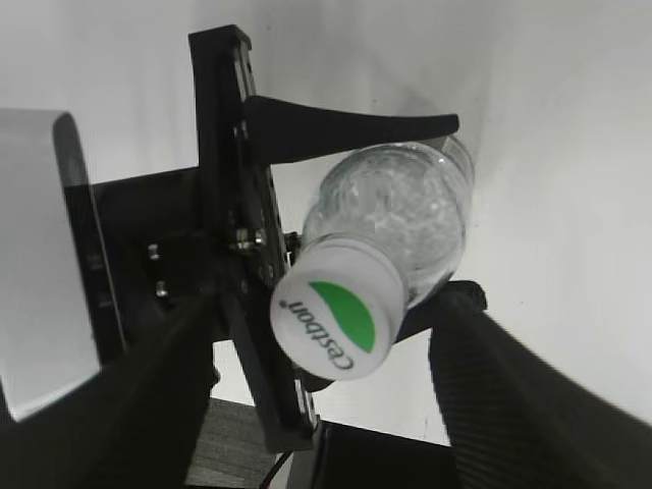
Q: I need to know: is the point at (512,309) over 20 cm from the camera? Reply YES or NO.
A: YES
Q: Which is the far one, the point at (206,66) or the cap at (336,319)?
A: the point at (206,66)
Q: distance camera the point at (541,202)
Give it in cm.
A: 27.0 cm
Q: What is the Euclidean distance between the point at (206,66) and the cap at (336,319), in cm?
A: 10.8 cm
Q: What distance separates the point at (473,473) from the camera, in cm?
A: 9.6 cm
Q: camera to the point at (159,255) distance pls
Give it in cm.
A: 15.4 cm
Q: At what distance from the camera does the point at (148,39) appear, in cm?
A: 30.7 cm
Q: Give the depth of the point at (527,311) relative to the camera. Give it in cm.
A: 29.3 cm
